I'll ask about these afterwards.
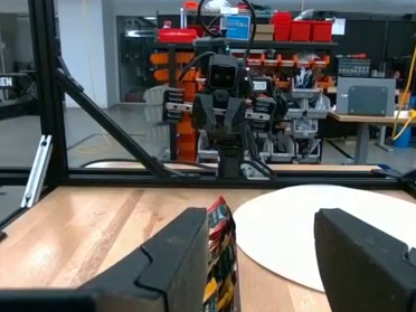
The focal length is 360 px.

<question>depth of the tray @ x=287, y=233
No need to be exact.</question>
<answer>~55 cm</answer>
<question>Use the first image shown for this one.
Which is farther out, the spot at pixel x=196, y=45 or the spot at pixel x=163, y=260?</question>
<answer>The spot at pixel x=196, y=45</answer>
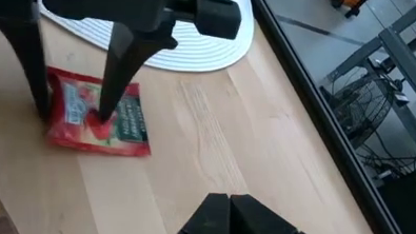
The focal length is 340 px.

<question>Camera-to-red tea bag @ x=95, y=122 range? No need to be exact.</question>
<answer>~23 cm</answer>
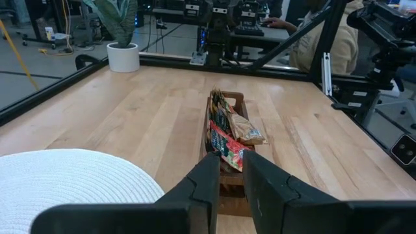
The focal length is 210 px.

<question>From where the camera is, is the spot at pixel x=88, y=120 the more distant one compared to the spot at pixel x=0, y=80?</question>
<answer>Nope</answer>
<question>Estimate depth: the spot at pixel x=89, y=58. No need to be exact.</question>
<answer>~67 cm</answer>
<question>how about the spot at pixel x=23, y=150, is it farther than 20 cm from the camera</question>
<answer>Yep</answer>
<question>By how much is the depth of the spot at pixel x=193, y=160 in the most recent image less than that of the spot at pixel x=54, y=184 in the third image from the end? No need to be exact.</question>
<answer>42 cm</answer>
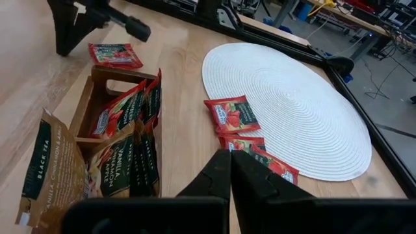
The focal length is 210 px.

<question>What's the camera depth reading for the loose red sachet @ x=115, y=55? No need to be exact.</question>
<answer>~31 cm</answer>
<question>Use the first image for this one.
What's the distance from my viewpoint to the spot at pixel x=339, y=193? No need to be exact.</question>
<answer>~70 cm</answer>
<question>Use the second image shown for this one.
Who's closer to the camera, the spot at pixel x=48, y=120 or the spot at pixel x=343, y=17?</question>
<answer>The spot at pixel x=48, y=120</answer>
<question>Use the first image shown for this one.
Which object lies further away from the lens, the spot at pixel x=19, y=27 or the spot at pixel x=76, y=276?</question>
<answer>The spot at pixel x=19, y=27</answer>
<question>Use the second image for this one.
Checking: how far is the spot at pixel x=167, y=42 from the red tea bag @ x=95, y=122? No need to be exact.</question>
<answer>~8 cm</answer>
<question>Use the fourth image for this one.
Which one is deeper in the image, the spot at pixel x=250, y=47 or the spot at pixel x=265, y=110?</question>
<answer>The spot at pixel x=250, y=47</answer>
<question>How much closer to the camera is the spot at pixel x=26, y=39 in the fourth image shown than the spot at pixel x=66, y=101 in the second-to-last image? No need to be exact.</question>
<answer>19 cm</answer>
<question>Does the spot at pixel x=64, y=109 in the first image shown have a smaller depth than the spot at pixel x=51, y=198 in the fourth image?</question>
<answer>Nope</answer>
